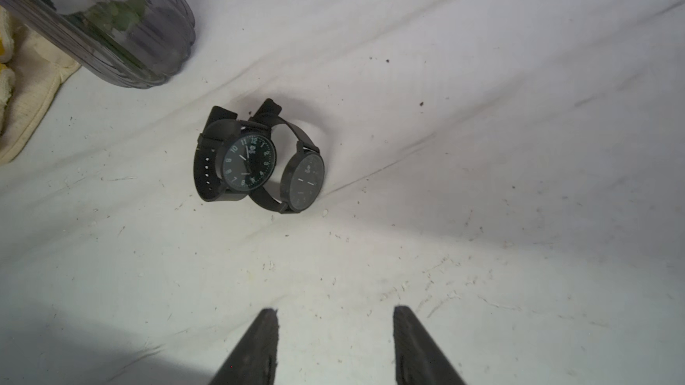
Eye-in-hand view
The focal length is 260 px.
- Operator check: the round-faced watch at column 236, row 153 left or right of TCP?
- Left.
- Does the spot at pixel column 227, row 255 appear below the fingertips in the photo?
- No.
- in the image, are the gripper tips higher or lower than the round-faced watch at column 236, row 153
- Lower.
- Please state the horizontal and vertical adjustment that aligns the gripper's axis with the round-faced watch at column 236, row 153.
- 6.1 cm left, 2.4 cm up.
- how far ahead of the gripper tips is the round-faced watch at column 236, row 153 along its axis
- 8.9 cm.
